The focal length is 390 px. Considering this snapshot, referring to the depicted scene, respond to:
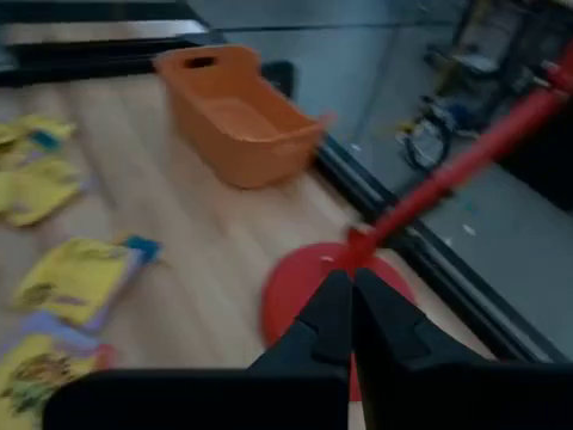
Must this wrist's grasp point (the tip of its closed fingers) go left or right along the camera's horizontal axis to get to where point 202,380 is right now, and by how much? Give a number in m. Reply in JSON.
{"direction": "left", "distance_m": 0.023}

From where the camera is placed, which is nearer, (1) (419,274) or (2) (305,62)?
(1) (419,274)

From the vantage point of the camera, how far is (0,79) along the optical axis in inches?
19.40

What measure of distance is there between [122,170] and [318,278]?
253 millimetres

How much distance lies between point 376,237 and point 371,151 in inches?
74.58

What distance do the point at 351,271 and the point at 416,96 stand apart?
269.8 cm

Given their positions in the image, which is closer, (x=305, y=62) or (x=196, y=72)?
(x=196, y=72)

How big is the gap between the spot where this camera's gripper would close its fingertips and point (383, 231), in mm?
198

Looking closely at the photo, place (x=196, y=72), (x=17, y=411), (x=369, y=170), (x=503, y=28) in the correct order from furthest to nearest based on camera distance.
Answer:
(x=503, y=28) → (x=369, y=170) → (x=196, y=72) → (x=17, y=411)

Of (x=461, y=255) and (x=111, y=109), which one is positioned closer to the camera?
(x=111, y=109)

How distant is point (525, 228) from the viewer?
186.2 centimetres

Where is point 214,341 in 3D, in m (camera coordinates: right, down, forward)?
(-0.059, 0.103, 0.319)

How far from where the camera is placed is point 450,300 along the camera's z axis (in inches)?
15.13

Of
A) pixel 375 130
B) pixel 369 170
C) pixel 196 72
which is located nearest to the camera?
pixel 196 72

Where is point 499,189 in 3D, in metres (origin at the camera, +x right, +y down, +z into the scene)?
(1.163, -0.140, 2.062)

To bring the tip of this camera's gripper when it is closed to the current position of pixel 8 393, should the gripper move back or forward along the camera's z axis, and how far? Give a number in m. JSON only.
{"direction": "forward", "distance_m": 0.147}

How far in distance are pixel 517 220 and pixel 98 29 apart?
1.956 metres

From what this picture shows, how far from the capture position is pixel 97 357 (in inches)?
11.26

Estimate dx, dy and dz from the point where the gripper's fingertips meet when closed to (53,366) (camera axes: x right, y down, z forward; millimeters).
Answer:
(-176, 85, 163)

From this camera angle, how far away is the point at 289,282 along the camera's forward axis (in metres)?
0.341

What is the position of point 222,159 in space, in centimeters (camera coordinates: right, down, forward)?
(-6.9, -6.1, 42.8)

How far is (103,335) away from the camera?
306 millimetres

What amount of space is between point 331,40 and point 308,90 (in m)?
0.954

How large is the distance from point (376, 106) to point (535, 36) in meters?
1.057

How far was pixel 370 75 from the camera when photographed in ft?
9.272

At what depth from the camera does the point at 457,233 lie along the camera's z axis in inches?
68.75

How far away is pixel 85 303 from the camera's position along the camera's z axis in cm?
30.9
